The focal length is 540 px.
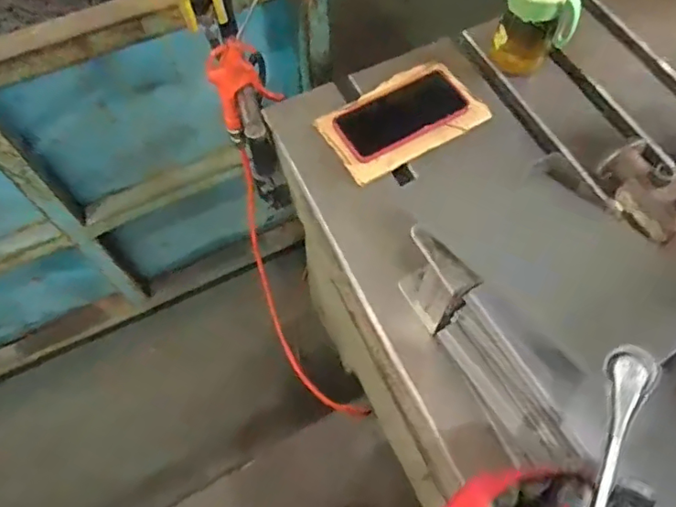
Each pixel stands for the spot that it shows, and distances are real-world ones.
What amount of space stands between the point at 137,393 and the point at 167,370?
10.3 centimetres

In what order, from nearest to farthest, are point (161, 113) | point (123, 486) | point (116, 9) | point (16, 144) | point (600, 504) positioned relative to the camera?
point (600, 504) < point (116, 9) < point (16, 144) < point (161, 113) < point (123, 486)

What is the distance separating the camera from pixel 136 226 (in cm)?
144.0

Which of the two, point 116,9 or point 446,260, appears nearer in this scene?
point 446,260

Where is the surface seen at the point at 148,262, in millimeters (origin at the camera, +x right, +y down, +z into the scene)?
(-537, 24, 1535)

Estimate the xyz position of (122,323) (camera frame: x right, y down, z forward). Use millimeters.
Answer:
(-621, 200, 1561)

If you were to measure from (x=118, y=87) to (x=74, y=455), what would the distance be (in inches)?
41.96

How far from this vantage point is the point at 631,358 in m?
0.339

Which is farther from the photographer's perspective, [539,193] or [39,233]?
[39,233]

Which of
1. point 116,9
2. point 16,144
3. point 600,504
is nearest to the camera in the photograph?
point 600,504

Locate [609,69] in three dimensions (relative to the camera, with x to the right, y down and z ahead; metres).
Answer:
(0.366, -0.249, 0.734)

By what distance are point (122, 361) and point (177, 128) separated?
837 mm

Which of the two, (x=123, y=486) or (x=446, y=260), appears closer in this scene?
(x=446, y=260)

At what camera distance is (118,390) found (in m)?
1.583

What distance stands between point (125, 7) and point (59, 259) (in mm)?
675

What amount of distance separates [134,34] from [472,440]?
2.471 feet

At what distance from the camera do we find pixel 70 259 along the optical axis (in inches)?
49.23

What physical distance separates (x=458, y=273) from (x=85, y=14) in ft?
2.192

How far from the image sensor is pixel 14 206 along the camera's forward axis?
3.559ft

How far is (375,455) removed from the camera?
51.00 inches

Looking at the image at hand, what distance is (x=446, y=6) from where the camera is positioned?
8.342 feet

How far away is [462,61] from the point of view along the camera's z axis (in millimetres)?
729

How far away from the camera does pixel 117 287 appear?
1.414 m
